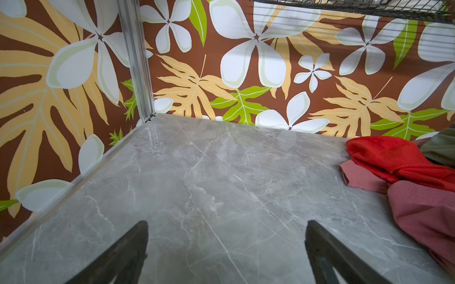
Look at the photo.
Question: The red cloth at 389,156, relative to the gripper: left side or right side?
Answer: right

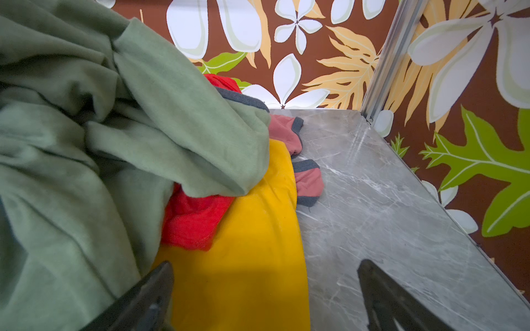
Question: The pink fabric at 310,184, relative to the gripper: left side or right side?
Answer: right

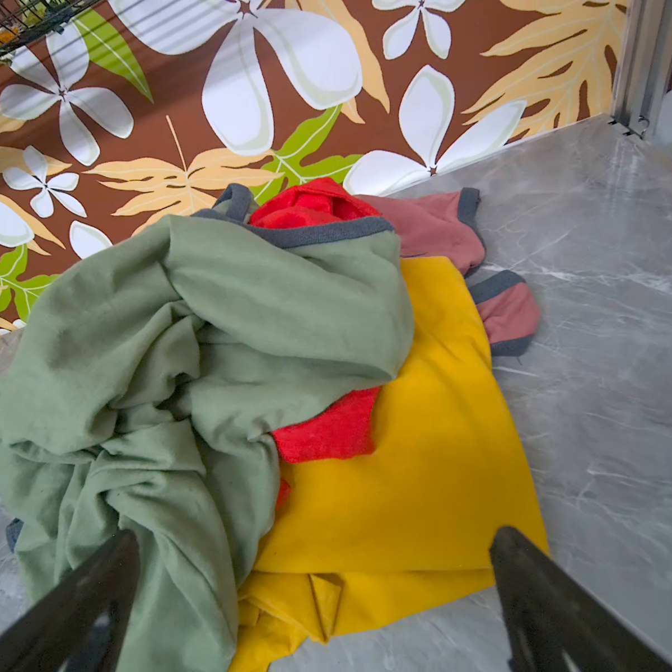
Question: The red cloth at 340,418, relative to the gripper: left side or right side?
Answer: right

